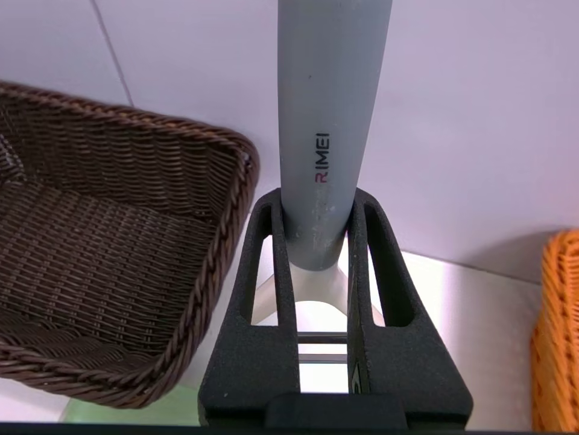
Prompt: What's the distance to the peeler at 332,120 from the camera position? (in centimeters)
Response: Roughly 11.0 cm from the viewpoint.

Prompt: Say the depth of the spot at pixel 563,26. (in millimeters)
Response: Somewhere near 186 mm.

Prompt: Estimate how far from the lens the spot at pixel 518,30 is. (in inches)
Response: About 7.6 in from the camera.

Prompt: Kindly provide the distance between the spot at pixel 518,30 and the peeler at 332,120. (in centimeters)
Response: About 14.4 cm.

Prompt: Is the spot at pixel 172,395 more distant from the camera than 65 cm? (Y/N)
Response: N.

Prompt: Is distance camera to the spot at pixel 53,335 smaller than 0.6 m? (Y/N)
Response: Y.

